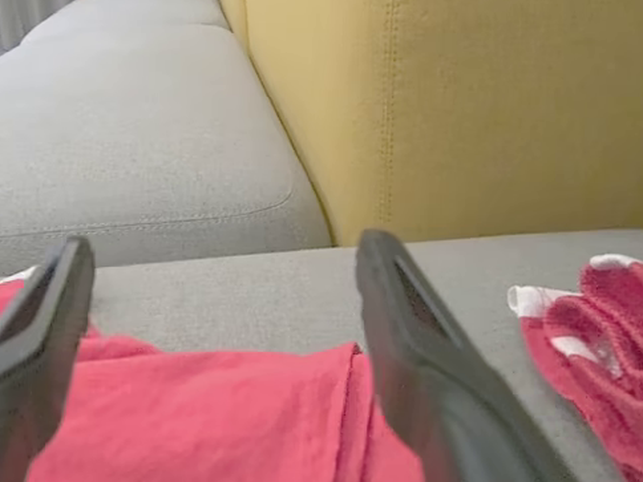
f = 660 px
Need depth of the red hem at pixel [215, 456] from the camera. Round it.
Around 24 cm.
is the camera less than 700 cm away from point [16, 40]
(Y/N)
Y.
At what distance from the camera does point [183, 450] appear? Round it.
Estimated at 24 cm.
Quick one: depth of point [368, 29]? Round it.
I'd say 53 cm.
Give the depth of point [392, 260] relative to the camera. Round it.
Depth: 10 cm.
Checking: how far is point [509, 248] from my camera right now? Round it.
The depth is 47 cm.
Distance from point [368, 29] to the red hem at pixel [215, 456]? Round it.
Around 40 cm, point to point.
